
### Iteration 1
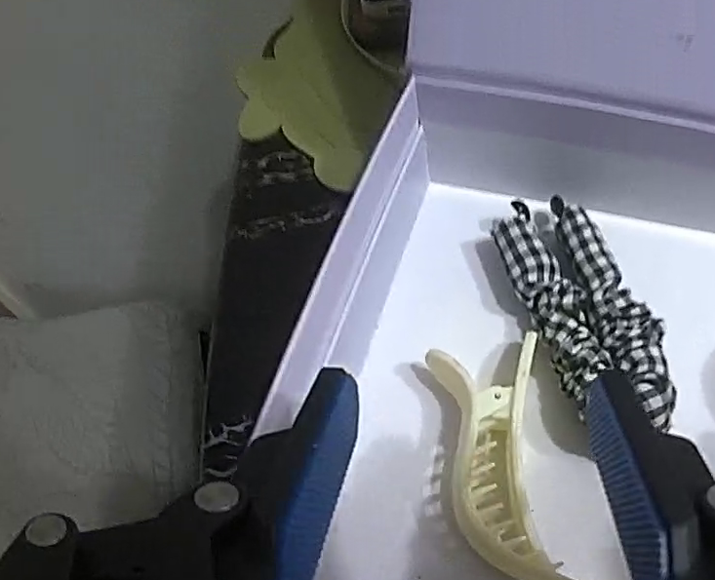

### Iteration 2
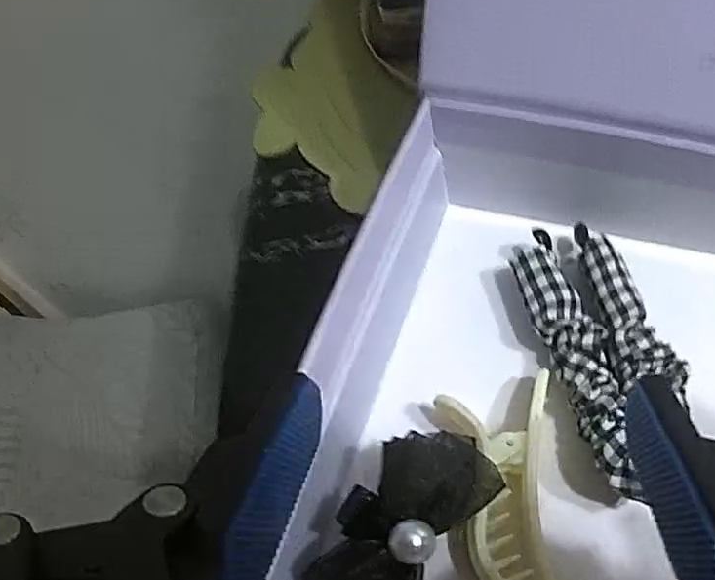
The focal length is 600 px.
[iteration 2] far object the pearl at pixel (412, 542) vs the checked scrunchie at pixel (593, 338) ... The checked scrunchie.
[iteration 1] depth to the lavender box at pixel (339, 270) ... 173 mm.
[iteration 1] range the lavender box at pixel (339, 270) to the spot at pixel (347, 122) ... 121 mm.
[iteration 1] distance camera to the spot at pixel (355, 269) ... 182 mm.
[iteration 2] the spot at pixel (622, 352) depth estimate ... 167 mm.
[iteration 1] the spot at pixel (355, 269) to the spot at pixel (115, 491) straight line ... 440 mm.
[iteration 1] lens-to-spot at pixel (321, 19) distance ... 314 mm.
